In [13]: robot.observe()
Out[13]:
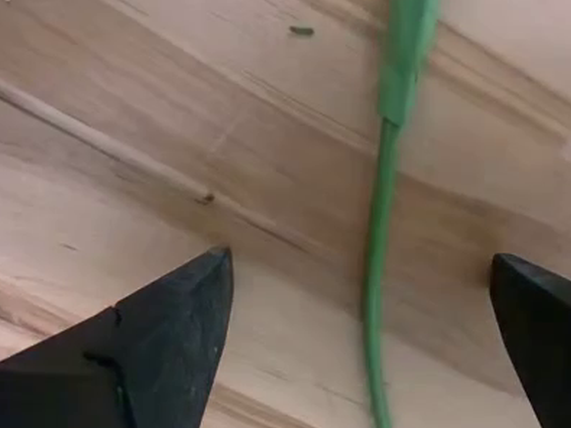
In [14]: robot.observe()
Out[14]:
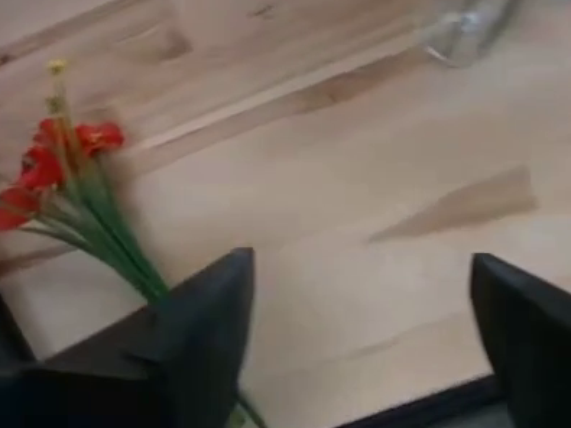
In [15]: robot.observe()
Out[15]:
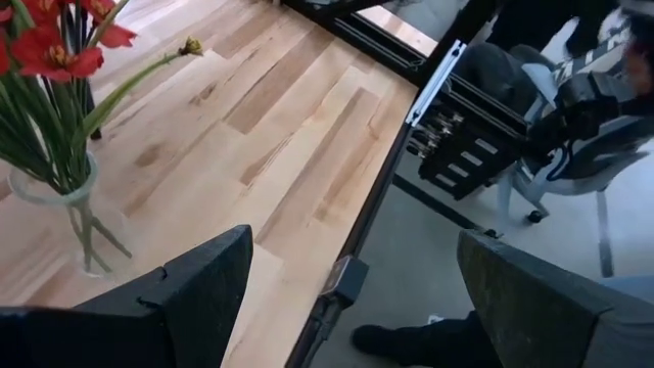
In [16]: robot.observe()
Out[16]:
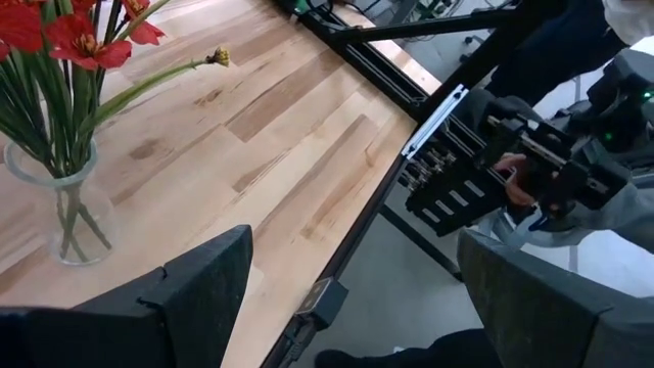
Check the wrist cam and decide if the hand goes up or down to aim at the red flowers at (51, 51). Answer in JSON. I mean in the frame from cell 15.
{"estimate": "up"}
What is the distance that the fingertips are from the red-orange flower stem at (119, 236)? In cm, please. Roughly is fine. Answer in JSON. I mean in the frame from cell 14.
{"estimate_cm": 23}
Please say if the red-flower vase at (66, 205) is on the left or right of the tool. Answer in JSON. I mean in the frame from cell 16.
{"estimate": "left"}
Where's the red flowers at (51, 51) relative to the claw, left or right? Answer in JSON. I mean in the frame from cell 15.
{"estimate": "left"}
